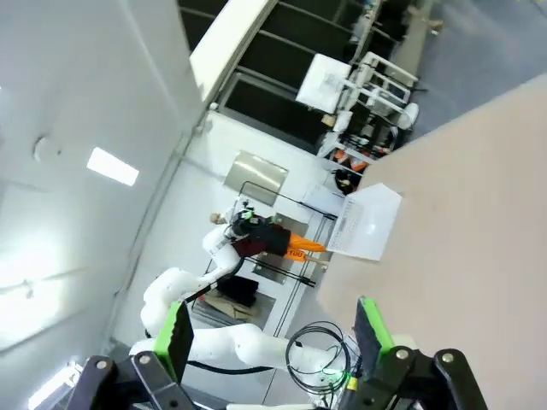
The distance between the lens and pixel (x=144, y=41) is 2.17 m.
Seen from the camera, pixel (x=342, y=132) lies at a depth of 3.01 m.
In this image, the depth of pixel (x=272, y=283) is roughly 4.27 m.
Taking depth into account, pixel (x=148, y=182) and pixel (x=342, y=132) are 2.36 m apart.
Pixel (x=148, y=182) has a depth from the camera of 3.62 m.
